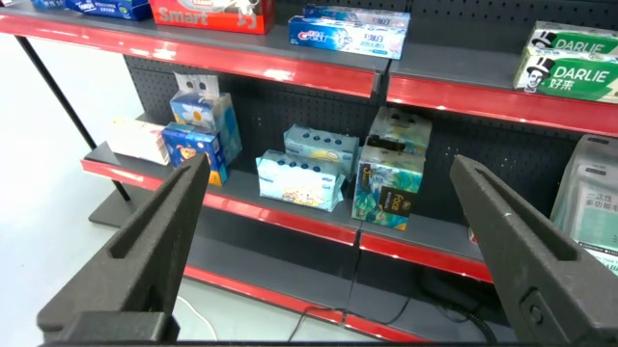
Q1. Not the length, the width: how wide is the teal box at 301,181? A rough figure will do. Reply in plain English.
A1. Approximately 117 mm.

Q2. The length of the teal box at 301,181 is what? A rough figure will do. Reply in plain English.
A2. Probably 206 mm.

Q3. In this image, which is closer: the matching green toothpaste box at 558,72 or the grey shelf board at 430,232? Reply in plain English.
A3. The nearer one is the matching green toothpaste box.

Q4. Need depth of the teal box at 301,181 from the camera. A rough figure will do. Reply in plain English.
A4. Maybe 764 mm.

